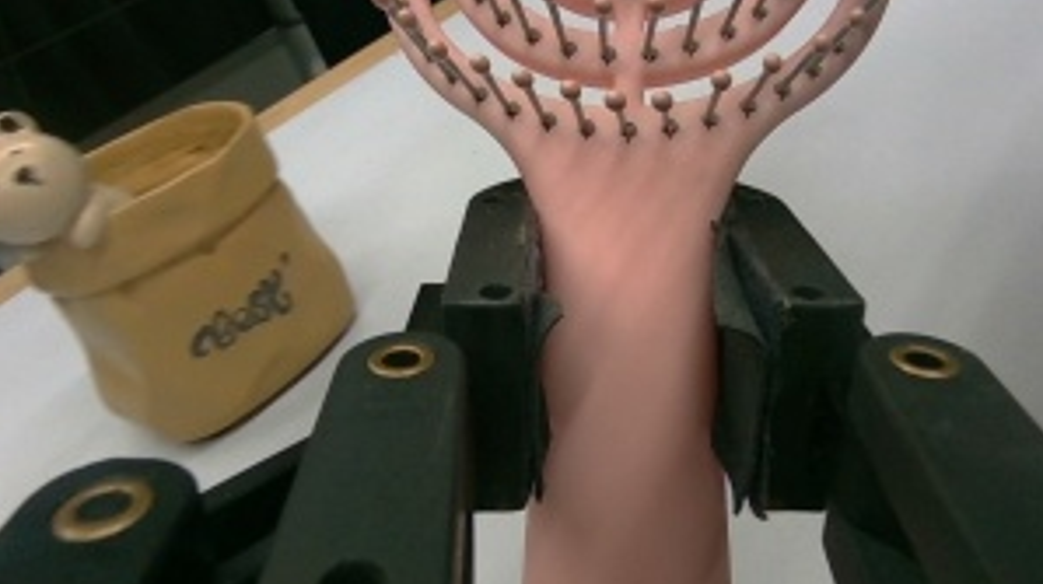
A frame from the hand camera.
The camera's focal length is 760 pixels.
The real-world width of the tan pouch at pixel 208,302 is close to 7.0 cm.
The longest visible dimension of the tan pouch at pixel 208,302 is 9.8 cm.
The depth of the tan pouch at pixel 208,302 is 21.6 cm.
